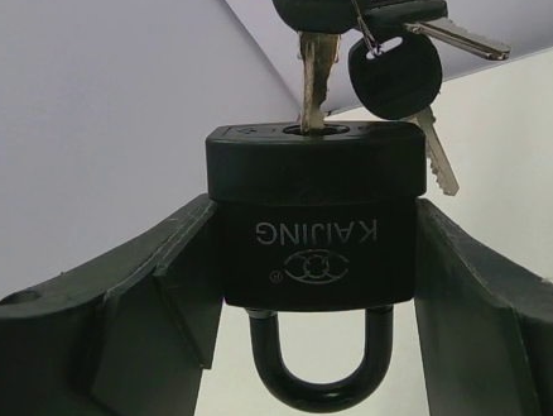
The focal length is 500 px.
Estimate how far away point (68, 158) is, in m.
0.553
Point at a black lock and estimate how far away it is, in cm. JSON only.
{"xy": [317, 220], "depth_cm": 11.9}
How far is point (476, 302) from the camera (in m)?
0.074
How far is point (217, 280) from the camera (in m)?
0.129
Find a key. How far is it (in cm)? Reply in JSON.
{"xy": [395, 81], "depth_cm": 14.6}
